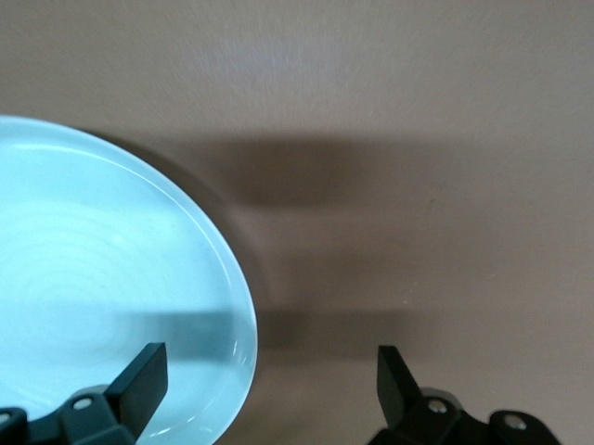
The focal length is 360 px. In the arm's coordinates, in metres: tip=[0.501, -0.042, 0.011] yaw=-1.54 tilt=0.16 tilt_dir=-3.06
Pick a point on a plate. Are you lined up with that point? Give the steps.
Plate: pixel (116, 264)
Spot straight below the gripper: (276, 337)
Error right in the image ~ -0.073 m
Error up in the image ~ 0.040 m
Image right, in the arm's axes = (cos(yaw), sin(yaw)) = (cos(-1.54), sin(-1.54)) = (0.031, -1.000)
Image up, in the arm's axes = (-sin(yaw), cos(yaw)) = (1.000, 0.031)
Move = error right * image right + error up * image up = -0.073 * (0.031, -1.000) + 0.040 * (1.000, 0.031) = (0.038, 0.074) m
Target = tip + move = (0.501, -0.042) + (0.038, 0.074) = (0.539, 0.032) m
Distance to move = sqrt(0.038**2 + 0.074**2) = 0.083 m
Lined up (within 0.02 m)? 0.083 >= 0.02, so no
